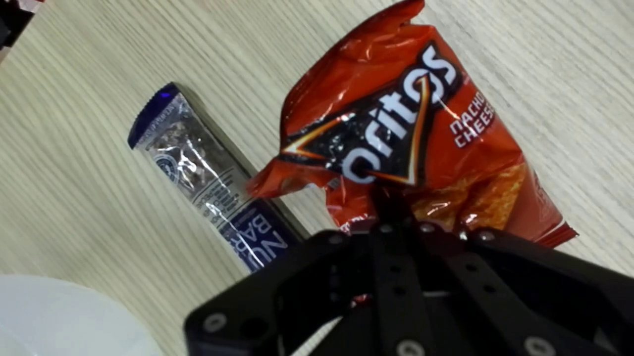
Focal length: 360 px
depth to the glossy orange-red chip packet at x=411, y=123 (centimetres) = 14.3
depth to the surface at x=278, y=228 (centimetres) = 20.3
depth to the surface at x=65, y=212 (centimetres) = 25.0
